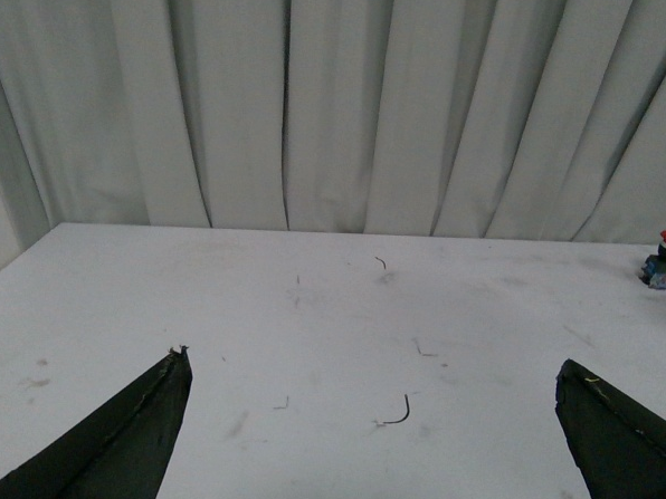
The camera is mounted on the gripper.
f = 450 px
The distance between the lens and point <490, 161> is 62.7 centimeters.
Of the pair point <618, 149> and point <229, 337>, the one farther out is point <618, 149>.
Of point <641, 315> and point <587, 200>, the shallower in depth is point <641, 315>.
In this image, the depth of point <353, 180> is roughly 64.7 centimeters.
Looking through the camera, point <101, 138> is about 62.6 centimeters away.
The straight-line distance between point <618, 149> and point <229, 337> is 57.4 centimeters.
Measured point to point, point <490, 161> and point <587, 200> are 16.7 centimeters apart.
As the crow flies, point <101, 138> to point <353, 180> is 36.2 centimeters.
